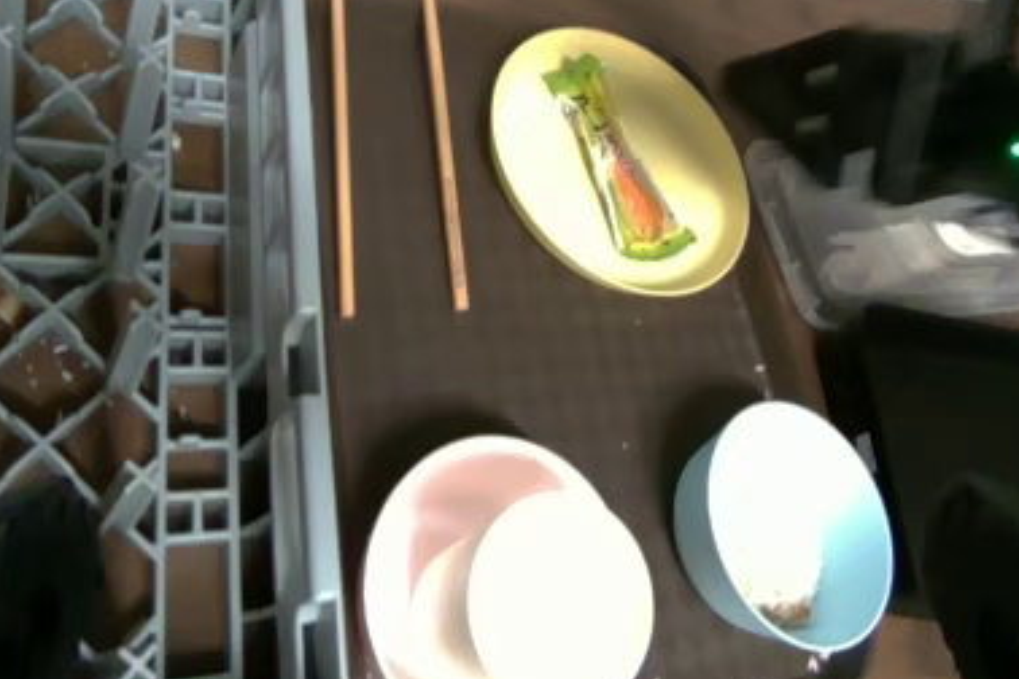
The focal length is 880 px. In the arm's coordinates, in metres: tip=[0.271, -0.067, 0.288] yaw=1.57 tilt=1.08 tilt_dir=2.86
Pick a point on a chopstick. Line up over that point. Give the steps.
Chopstick: at (429, 9)
Going straight down, the gripper lands at: (135, 673)
Offset right in the picture ≈ 0.090 m
Offset up in the picture ≈ 0.352 m
Picture right, in the arm's axes = (cos(yaw), sin(yaw)) = (cos(1.57), sin(1.57)) = (0.001, 1.000)
Picture up, in the arm's axes = (-sin(yaw), cos(yaw)) = (-1.000, 0.001)
Move = offset right · picture right + offset up · picture up = 0.090 · (0.001, 1.000) + 0.352 · (-1.000, 0.001) = (-0.352, 0.090) m
New position = tip + move = (0.271, -0.067) + (-0.352, 0.090) = (-0.081, 0.023) m
Length of the move = √((-0.352)² + 0.090²) = 0.363 m
Lined up before the move (within 0.02 m)? 0.363 ≥ 0.02, so no
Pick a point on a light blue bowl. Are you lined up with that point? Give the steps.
Light blue bowl: at (783, 459)
Going straight down, the gripper lands at: (135, 673)
Offset right in the picture ≈ 0.312 m
Offset up in the picture ≈ 0.116 m
Picture right, in the arm's axes = (cos(yaw), sin(yaw)) = (cos(1.57), sin(1.57)) = (0.001, 1.000)
Picture up, in the arm's axes = (-sin(yaw), cos(yaw)) = (-1.000, 0.001)
Move = offset right · picture right + offset up · picture up = 0.312 · (0.001, 1.000) + 0.116 · (-1.000, 0.001) = (-0.116, 0.312) m
New position = tip + move = (0.271, -0.067) + (-0.116, 0.312) = (0.155, 0.245) m
Length of the move = √((-0.116)² + 0.312²) = 0.333 m
Lined up (within 0.02 m)? 0.333 ≥ 0.02, so no
